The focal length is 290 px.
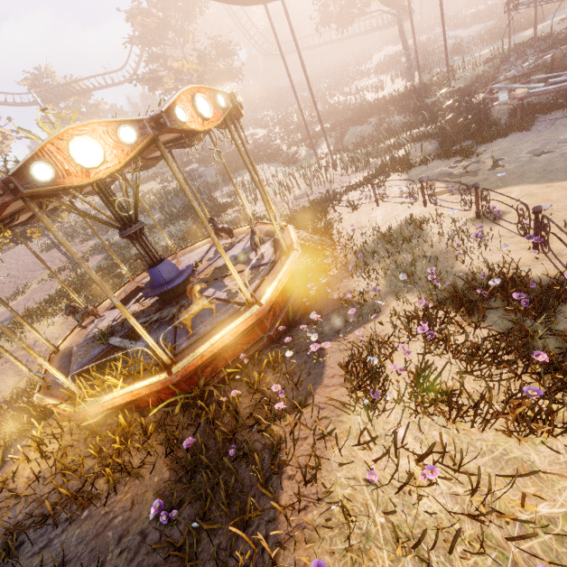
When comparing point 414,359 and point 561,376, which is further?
point 414,359

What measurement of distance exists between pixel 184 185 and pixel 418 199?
7.70 metres

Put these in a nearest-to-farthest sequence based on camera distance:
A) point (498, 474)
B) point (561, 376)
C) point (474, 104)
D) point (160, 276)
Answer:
point (498, 474) → point (561, 376) → point (160, 276) → point (474, 104)

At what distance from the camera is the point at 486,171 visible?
387 inches

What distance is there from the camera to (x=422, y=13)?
52.7 m

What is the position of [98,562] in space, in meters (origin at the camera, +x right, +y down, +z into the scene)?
(-2.49, 3.76, 3.88)

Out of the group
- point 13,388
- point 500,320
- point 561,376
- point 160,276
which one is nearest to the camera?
point 561,376

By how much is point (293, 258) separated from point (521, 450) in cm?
508

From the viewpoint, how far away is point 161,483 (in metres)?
4.65

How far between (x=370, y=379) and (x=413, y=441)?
3.71 feet

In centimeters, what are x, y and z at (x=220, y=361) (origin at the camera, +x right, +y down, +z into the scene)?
(-131, 163, 603)

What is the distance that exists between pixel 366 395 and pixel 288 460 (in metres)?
1.46

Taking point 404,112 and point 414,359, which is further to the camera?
point 404,112

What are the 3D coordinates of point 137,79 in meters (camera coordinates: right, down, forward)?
(-14.33, -20.03, 28.42)

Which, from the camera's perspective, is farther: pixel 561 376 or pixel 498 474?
pixel 561 376

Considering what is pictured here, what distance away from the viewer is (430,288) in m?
6.40

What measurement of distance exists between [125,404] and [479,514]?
238 inches

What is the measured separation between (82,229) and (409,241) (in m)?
27.7

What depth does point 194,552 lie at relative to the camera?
3560 mm

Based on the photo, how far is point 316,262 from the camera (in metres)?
9.85

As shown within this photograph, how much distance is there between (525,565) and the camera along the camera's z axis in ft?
8.27

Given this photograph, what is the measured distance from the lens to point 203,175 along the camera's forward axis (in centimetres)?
2857

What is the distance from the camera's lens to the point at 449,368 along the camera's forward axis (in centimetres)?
457
